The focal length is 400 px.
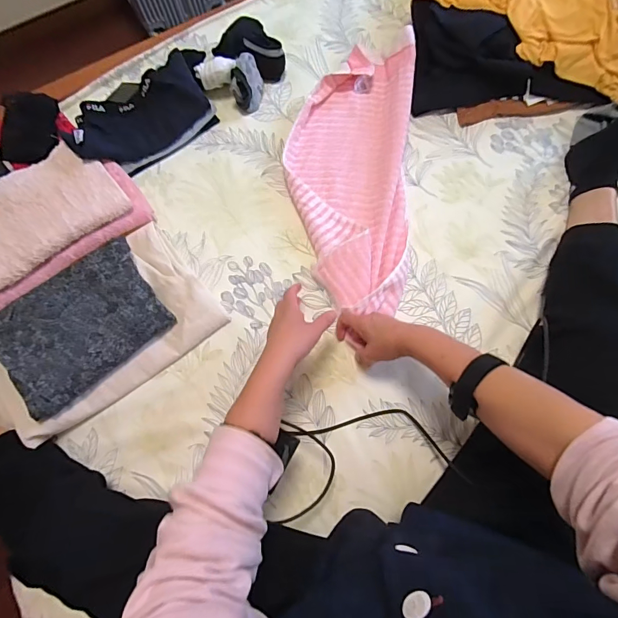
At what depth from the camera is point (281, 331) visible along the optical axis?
48.9cm

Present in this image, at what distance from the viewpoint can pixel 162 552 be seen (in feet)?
1.085

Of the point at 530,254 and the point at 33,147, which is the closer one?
the point at 530,254

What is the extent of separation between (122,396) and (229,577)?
361 millimetres

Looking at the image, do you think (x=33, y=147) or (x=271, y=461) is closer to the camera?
(x=271, y=461)

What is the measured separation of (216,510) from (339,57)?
888mm

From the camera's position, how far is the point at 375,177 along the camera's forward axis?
72.4cm

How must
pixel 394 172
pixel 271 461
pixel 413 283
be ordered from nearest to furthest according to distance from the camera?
pixel 271 461
pixel 413 283
pixel 394 172

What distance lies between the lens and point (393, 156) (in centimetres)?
73.2

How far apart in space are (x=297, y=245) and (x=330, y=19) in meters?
0.585

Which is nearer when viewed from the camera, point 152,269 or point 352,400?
point 352,400

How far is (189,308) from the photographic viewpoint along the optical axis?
24.84 inches

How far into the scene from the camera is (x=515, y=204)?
70.1 centimetres

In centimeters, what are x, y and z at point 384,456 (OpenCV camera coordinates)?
(11.0, 21.4, 56.5)

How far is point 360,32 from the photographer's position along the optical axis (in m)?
0.878

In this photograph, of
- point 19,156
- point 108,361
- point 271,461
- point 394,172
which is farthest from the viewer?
point 19,156

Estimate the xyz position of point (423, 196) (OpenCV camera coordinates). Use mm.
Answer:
(207, -201, 714)

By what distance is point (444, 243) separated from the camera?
679 mm

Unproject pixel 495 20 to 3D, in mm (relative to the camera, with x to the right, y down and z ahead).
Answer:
(352, -542, 753)

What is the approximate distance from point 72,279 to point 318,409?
422 millimetres

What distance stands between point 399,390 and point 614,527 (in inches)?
13.69

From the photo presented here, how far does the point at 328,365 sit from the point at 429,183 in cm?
38.6

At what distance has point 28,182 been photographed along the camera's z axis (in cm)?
72.3
